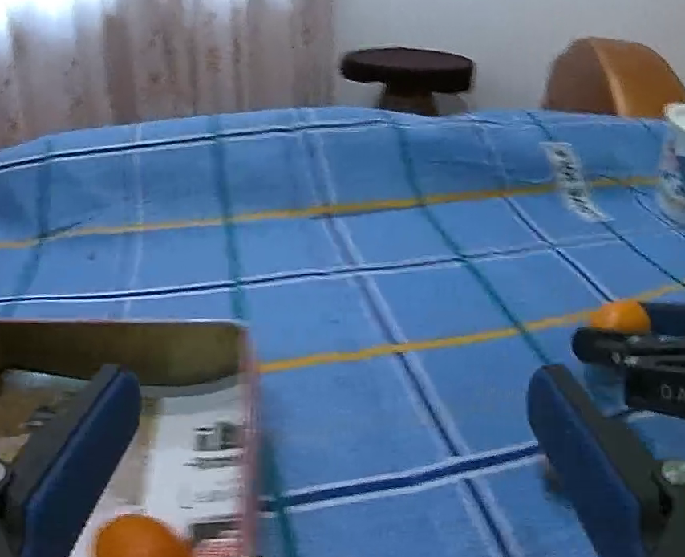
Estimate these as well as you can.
At what distance from the camera does the point at (310, 527) appear? (in meters) Reply in plain English.
=> The picture puts the point at (310, 527) at a depth of 0.18 m.
Check if the point at (374, 130) is closer to camera than the point at (413, 83). (yes/no)
=> Yes
Does the point at (238, 42) sit beyond the 3 m mark from the camera? (yes/no)
=> No
how far away is the point at (310, 527) from the point at (238, 42)
(in meters) Reply in plain English.
=> Straight-line distance, the point at (238, 42) to the point at (310, 527): 1.84 m.
What's the camera's distance to the point at (524, 463)? (in meters) Reply in plain English.
=> Measured from the camera, the point at (524, 463) is 0.20 m away.
Work out how far the point at (288, 76) is from the camera's viewpoint. (in meters) Reply in plain English.
=> The camera sees the point at (288, 76) at a depth of 2.05 m.
Let me know the depth of the point at (443, 6). (in meters) Reply in plain English.
=> In this image, the depth of the point at (443, 6) is roughly 2.17 m.
